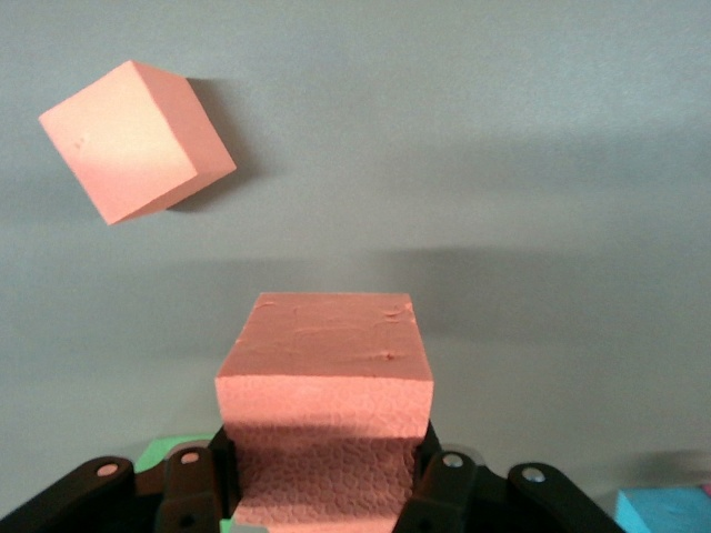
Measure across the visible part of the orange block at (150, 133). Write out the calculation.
Physical span: about 7.8 cm
Edge pixels: (78, 177), (199, 104)
Span in the image = sqrt((199 - 78)^2 + (177 - 104)^2) = 141 px
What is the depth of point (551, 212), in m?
0.275
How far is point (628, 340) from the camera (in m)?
0.298
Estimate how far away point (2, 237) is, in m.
0.294
